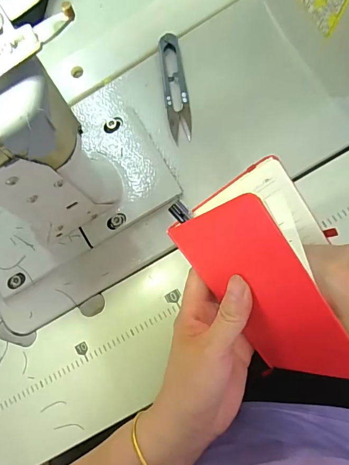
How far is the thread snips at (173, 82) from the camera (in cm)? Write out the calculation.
Opposite edges: (164, 34), (178, 143)
Actual span ≈ 10.5 cm
Span in pixels = sqrt((178 - 164)^2 + (143 - 34)^2) = 110 px
Focal length ≈ 370 px
Distance from the camera = focal length * actual span / span in pixels = 370 * 10.5 / 110 = 35.3 cm
